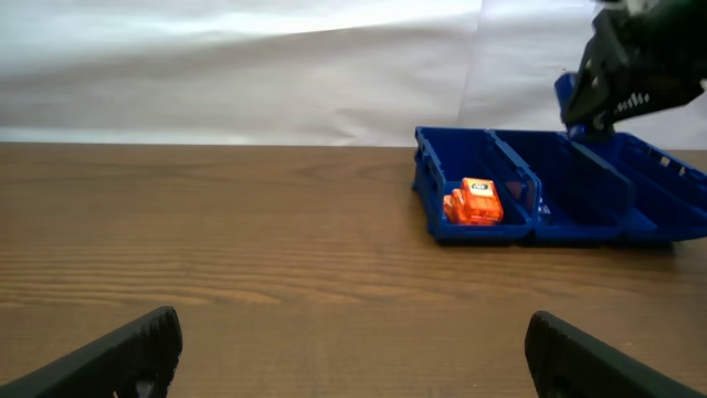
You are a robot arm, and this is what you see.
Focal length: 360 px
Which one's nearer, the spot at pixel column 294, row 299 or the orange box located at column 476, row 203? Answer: It's the spot at pixel column 294, row 299.
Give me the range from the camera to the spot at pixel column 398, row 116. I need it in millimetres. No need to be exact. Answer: About 591mm from the camera.
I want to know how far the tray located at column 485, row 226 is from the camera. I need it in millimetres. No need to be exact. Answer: It's about 371mm away.
